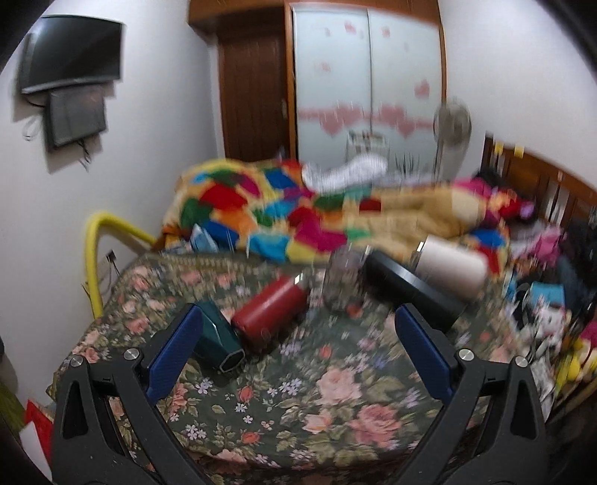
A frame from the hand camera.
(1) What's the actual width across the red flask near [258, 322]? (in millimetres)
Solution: 61
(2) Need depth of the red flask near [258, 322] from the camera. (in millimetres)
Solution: 285
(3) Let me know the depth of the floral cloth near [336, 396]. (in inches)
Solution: 9.4
